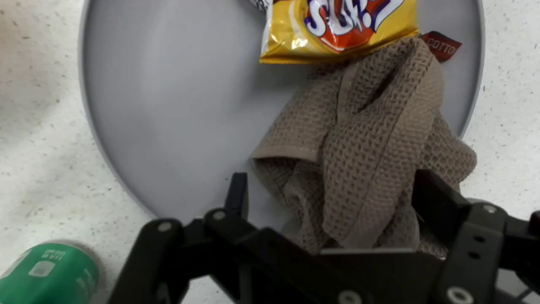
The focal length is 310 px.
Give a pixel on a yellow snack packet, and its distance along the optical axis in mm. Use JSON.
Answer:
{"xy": [341, 30], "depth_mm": 164}

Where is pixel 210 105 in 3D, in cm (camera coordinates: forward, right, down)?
(21.0, -4.3, -2.9)

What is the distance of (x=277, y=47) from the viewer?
0.514 ft

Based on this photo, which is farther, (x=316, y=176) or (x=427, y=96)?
(x=316, y=176)

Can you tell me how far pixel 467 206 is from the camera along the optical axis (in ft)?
0.39

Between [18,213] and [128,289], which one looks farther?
[18,213]

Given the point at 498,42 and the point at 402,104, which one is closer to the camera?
the point at 402,104

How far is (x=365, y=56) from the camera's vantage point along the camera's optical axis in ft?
0.64

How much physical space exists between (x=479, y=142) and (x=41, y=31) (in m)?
0.33

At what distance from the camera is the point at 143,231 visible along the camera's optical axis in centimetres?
10.3

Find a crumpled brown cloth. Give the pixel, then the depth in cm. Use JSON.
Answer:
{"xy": [367, 147], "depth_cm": 16.4}

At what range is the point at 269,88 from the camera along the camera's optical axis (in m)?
0.21

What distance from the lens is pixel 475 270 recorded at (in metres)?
0.08

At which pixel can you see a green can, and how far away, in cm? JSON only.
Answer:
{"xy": [51, 275], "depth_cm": 19.7}

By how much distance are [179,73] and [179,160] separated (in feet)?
0.20

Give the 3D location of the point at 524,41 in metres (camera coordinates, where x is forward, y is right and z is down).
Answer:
(0.235, 0.192, -0.081)

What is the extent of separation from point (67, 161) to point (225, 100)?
0.378ft

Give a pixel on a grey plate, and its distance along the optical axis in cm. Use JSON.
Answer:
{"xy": [168, 105], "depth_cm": 20.5}

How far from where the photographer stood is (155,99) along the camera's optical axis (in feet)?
0.66

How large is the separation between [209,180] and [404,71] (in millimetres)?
149

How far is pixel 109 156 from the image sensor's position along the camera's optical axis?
0.20 m
